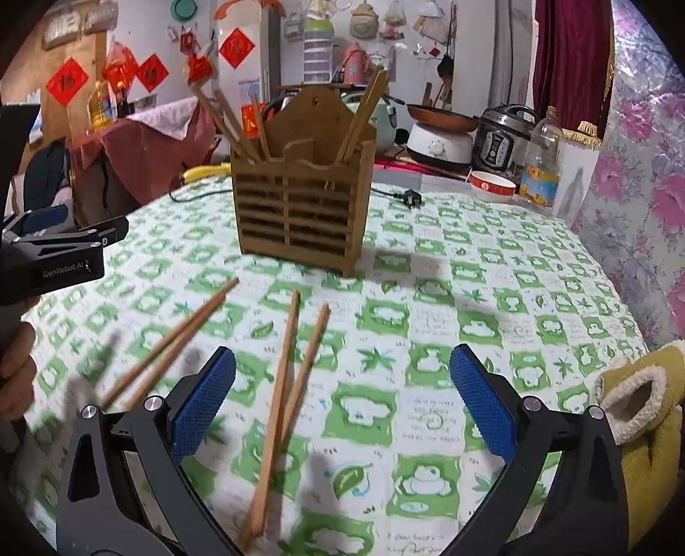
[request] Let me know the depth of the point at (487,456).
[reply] 122 mm
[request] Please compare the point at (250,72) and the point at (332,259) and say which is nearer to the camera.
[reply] the point at (332,259)
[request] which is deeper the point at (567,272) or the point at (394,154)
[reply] the point at (394,154)
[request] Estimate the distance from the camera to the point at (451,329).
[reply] 219 mm
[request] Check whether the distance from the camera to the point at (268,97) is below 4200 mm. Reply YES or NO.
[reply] YES
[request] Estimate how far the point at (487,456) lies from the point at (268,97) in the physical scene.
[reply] 2659 mm
